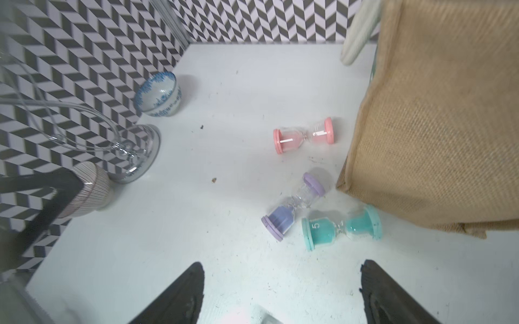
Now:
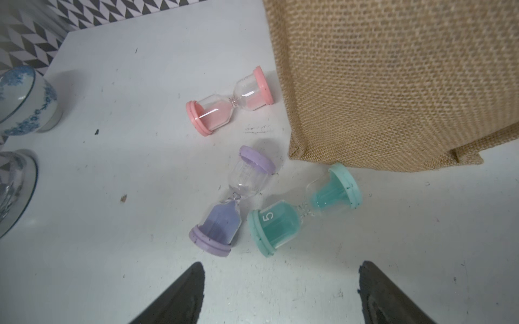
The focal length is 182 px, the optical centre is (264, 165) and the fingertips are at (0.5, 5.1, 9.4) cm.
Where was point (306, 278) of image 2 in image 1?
[329, 275]
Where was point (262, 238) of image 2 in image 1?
[309, 238]
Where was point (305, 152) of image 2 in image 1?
[349, 188]
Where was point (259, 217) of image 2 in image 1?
[310, 224]
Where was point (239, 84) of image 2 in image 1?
[313, 126]
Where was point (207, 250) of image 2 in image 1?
[272, 233]
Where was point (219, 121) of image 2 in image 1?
[291, 147]
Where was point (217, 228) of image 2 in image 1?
[278, 221]
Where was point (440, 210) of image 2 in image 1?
[441, 262]
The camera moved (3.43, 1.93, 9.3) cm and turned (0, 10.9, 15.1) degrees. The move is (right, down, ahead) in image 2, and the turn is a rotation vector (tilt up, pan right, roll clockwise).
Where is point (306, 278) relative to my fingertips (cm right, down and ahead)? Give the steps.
In image 1: (329, 275)
Lens distortion: small, but non-square pixels can throw off triangulation
Estimated depth ≈ 16.6 cm
Right of the camera ≈ 3.9 cm
Down from the camera ≈ 9.6 cm
From the fingertips = (right, down, depth) - fingertips = (3.9, 9.6, 16.6) - (0.5, 5.1, 9.4) = (3.4, 4.5, 7.2) cm
Would the fingertips close on that exact spot? no
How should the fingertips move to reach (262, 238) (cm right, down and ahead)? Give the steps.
In image 1: (309, 238)
Lens distortion: small, but non-square pixels can throw off triangulation
Estimated depth ≈ 15.3 cm
Right of the camera ≈ -0.1 cm
Down from the camera ≈ 5.8 cm
From the fingertips = (right, down, depth) - fingertips = (-0.1, 5.8, 15.3) - (0.5, 5.1, 9.4) = (-0.6, 0.7, 5.9) cm
Would the fingertips close on that exact spot? no
